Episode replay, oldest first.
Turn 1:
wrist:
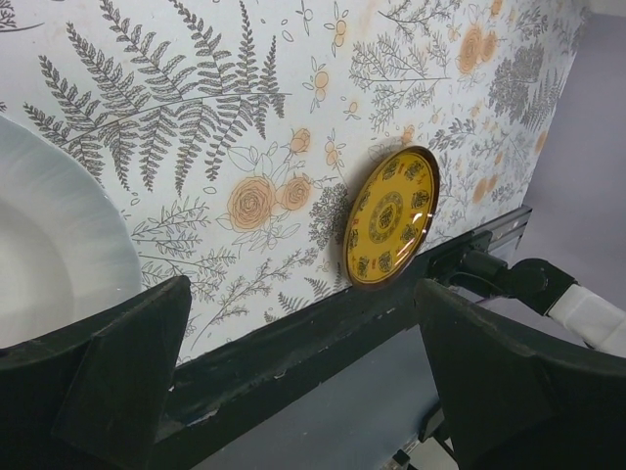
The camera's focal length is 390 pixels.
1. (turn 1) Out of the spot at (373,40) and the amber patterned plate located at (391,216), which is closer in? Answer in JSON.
{"result": "spot at (373,40)"}
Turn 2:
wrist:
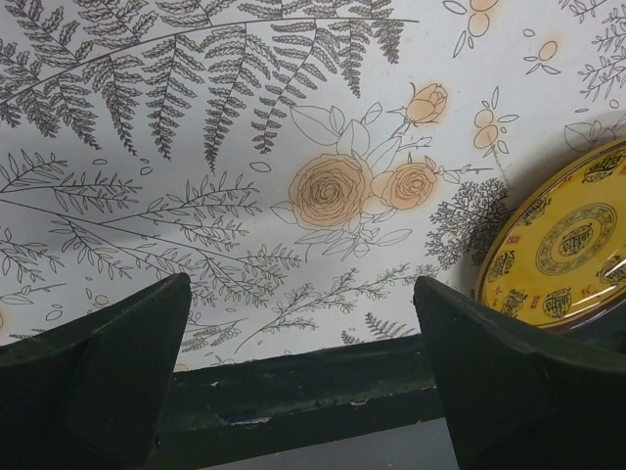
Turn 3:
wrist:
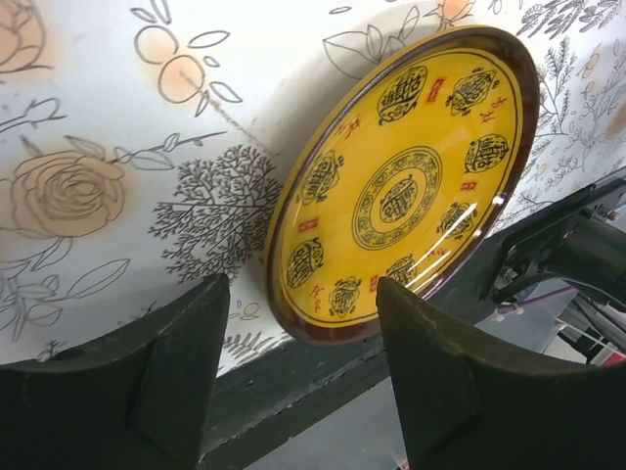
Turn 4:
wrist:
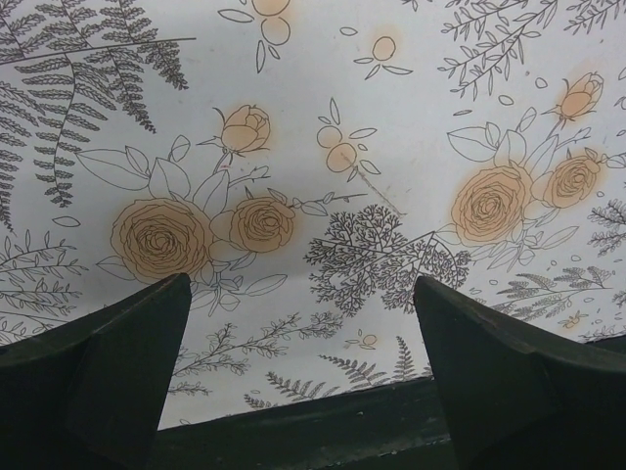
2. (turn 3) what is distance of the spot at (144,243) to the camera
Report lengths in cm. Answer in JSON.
{"result_cm": 12.2}
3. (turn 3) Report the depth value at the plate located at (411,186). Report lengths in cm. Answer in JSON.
{"result_cm": 17.9}
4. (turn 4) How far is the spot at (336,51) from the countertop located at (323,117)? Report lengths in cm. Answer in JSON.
{"result_cm": 2.3}
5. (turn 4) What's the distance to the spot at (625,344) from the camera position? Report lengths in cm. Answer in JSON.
{"result_cm": 25.0}
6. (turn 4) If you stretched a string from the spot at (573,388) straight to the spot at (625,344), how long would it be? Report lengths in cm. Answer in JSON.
{"result_cm": 25.6}
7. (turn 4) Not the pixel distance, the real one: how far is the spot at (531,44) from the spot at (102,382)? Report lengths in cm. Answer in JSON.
{"result_cm": 18.1}
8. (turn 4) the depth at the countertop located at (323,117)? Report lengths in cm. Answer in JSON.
{"result_cm": 14.5}
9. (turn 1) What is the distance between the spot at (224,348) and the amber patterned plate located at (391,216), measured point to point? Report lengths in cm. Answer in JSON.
{"result_cm": 20.9}
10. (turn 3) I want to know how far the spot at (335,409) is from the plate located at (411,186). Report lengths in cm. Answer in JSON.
{"result_cm": 20.0}
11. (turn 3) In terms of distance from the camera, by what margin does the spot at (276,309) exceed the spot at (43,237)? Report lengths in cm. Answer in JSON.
{"result_cm": 4.5}
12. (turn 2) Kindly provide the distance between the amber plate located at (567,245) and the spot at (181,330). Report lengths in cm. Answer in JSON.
{"result_cm": 23.6}
